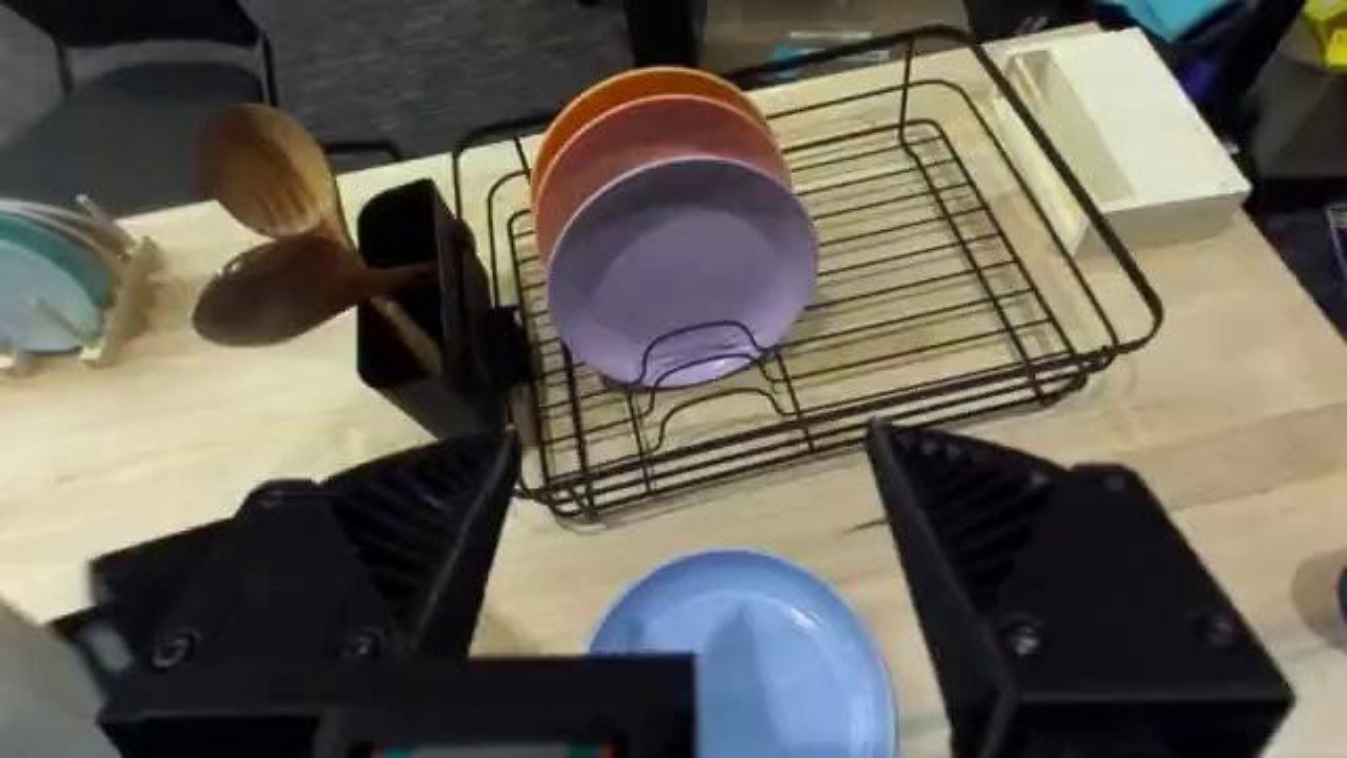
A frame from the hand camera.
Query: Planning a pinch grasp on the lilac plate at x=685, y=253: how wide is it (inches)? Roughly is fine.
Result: 7 inches.
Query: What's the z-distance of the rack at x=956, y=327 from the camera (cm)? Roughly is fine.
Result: 56 centimeters.
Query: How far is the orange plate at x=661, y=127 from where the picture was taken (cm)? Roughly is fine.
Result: 48 centimeters.
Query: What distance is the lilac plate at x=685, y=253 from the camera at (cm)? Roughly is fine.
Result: 50 centimeters.
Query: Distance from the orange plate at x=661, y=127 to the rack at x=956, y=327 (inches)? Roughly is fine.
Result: 10 inches.
